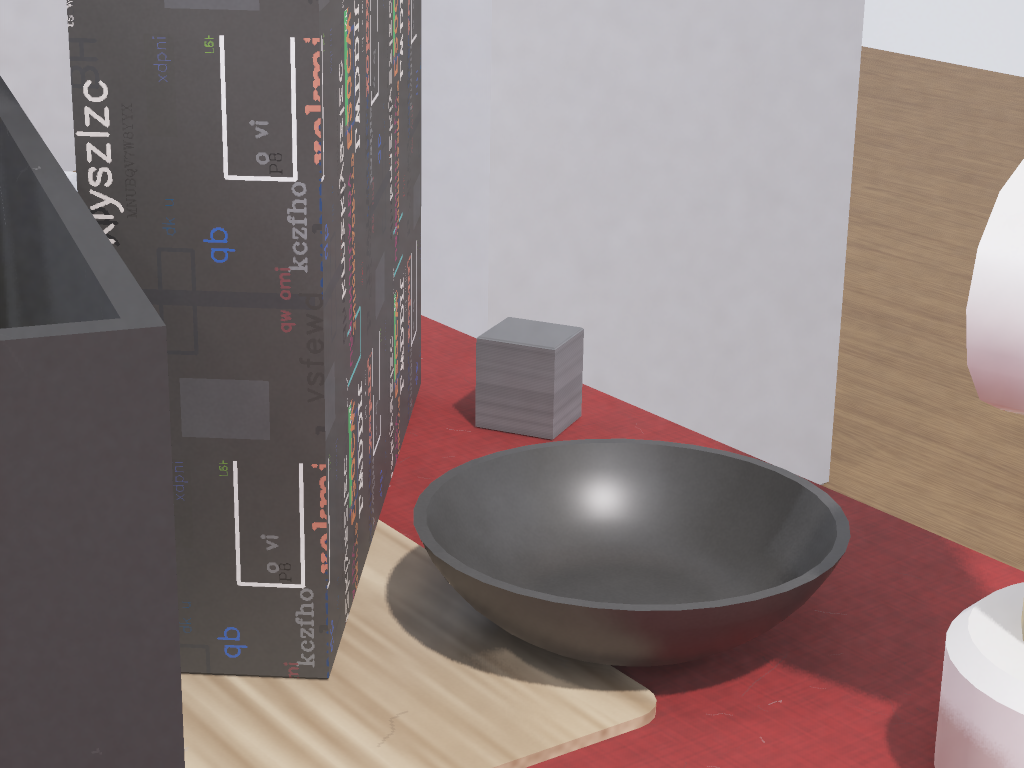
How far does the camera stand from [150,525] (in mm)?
292

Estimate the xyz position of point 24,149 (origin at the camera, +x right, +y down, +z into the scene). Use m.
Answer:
(-0.097, -0.047, 0.390)

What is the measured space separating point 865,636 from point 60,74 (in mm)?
4036

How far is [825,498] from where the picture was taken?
47.0cm

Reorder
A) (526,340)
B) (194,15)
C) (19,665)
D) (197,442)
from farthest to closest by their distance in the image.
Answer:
(526,340)
(197,442)
(194,15)
(19,665)

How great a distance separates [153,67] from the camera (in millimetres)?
392

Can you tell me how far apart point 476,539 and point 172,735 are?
17.9 centimetres

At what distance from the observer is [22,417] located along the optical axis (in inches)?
11.02

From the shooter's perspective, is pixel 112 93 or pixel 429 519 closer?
pixel 112 93

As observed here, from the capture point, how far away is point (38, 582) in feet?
0.947

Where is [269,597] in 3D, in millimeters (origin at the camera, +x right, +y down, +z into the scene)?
(-53, 47, 429)

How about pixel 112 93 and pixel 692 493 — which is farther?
pixel 692 493

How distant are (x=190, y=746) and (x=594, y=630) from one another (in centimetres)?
8.8

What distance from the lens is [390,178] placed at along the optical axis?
51.9 centimetres

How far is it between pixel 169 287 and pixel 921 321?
10.177ft

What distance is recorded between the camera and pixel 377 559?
497 millimetres

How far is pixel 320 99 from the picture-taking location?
0.393 m
